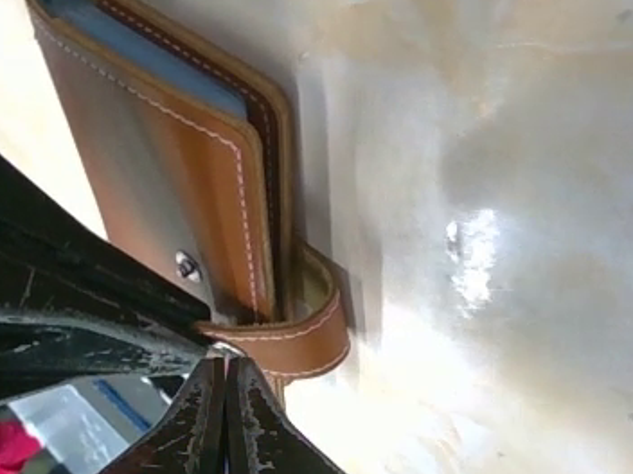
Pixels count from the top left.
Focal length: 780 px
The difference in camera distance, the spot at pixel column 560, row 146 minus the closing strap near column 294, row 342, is -5.9 centimeters.
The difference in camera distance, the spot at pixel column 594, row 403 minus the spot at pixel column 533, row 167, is 2.1 centimeters.
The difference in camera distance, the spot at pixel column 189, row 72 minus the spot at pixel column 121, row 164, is -2.5 centimeters.
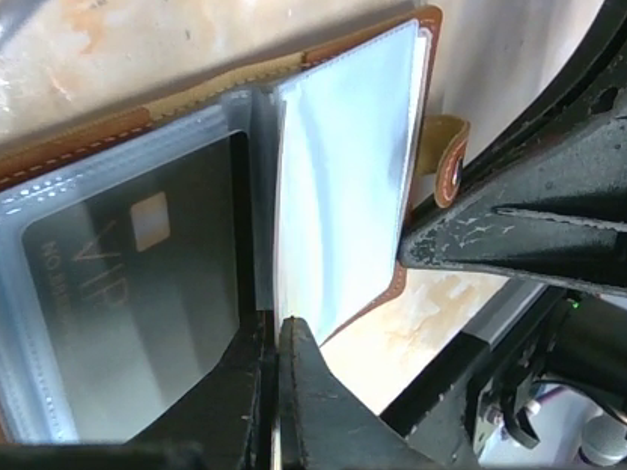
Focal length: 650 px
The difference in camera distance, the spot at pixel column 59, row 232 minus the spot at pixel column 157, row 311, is -2.7 centimeters.
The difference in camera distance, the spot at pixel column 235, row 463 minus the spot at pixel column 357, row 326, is -17.0 centimeters.
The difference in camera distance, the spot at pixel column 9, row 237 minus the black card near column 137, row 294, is -2.8 centimeters.
